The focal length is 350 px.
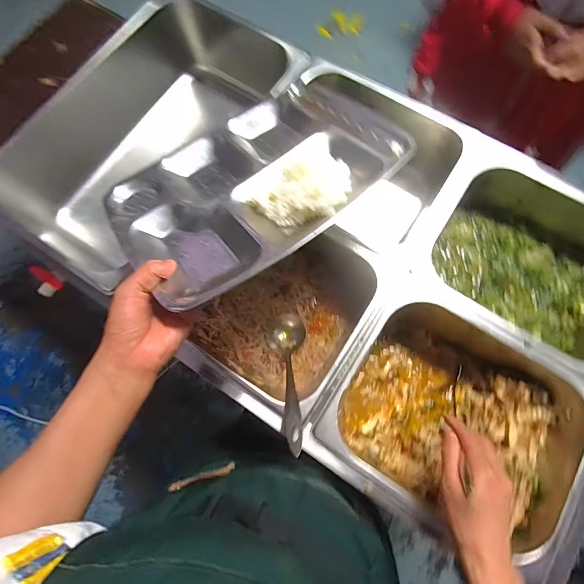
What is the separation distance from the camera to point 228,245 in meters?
0.388

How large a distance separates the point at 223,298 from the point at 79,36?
0.937 m

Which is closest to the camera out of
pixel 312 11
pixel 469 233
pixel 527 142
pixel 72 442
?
pixel 72 442

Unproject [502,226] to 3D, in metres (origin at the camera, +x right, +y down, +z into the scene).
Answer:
(0.387, -0.120, 0.608)

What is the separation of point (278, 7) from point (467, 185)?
2383 mm

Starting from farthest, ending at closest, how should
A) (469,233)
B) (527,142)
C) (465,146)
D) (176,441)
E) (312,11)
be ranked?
(312,11), (176,441), (527,142), (469,233), (465,146)

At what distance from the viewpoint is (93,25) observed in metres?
0.996

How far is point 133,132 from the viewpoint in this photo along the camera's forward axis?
2.394ft

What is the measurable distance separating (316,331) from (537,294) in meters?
0.394

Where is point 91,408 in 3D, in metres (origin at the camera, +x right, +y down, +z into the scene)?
(-0.181, 0.106, 0.337)

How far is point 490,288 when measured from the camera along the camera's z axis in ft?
1.938

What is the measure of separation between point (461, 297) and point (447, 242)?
0.147 meters

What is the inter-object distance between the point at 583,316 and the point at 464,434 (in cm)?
34.8

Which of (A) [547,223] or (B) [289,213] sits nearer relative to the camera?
(B) [289,213]

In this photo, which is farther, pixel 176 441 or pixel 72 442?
pixel 176 441

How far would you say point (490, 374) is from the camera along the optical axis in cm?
54.4

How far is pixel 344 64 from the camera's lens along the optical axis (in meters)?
1.821

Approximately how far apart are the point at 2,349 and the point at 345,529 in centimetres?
162.4

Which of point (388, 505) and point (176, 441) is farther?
point (176, 441)

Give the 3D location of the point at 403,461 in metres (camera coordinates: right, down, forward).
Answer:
(0.167, 0.250, 0.515)

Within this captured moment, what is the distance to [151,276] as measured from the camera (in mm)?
354

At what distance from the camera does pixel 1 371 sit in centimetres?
142.8

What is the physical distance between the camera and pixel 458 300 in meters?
0.501
